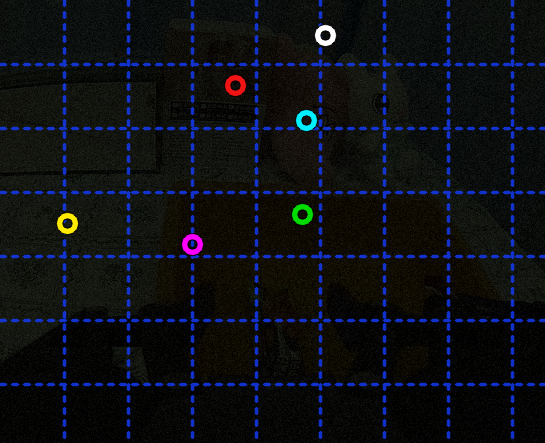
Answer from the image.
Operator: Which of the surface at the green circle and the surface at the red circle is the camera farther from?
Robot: the surface at the red circle
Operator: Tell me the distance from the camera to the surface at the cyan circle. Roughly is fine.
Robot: ~0.41 meters
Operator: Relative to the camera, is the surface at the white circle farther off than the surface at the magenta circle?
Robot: yes
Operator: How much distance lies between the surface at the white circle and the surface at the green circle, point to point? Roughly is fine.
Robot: ~0.41 meters
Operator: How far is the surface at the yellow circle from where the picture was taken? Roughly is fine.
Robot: ~0.29 meters
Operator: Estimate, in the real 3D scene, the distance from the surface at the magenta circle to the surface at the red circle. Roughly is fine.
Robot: ~0.21 meters
